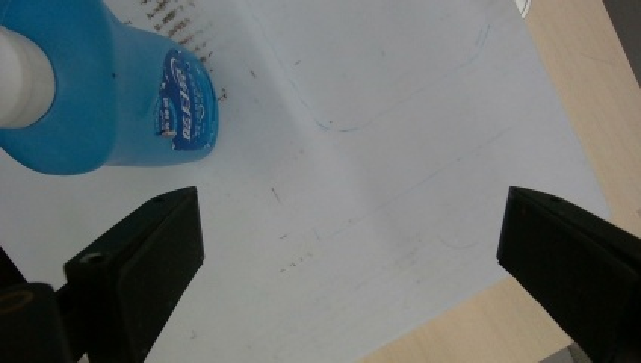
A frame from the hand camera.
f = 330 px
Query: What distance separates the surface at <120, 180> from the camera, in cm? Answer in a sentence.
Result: Seen from the camera, the surface at <120, 180> lies at a depth of 28.8 cm.
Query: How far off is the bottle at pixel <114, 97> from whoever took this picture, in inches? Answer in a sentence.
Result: From where the picture was taken, the bottle at pixel <114, 97> is about 5.5 in away.
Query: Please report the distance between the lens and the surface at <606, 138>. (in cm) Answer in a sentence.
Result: The estimated depth of the surface at <606, 138> from the camera is 31.4 cm.
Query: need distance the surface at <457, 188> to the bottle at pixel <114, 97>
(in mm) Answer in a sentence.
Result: The surface at <457, 188> and the bottle at pixel <114, 97> sit about 269 mm from each other.
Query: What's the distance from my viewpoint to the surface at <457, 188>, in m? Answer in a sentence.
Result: The surface at <457, 188> lies at roughly 0.298 m from the camera.
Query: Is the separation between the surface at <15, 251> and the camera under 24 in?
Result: yes
